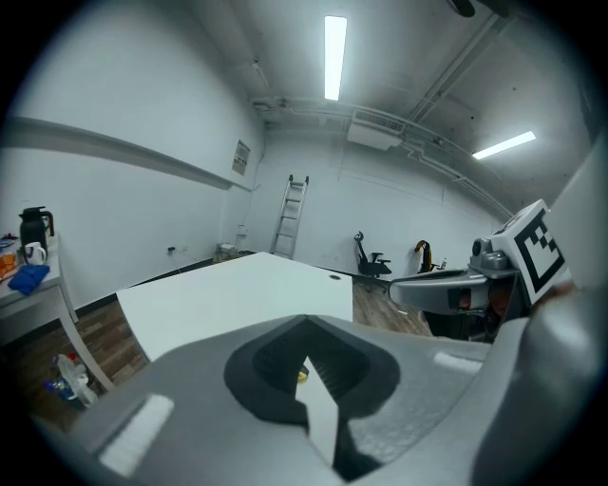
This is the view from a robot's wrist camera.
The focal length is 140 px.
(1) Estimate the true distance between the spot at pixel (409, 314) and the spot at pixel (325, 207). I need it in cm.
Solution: 234.4
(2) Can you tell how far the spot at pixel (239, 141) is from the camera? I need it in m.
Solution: 2.040
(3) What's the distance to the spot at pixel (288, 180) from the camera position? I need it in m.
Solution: 2.748
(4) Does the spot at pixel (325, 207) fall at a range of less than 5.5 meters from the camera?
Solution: yes
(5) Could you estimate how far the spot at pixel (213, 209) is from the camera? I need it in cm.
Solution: 199.9
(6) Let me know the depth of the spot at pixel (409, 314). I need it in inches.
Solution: 69.5
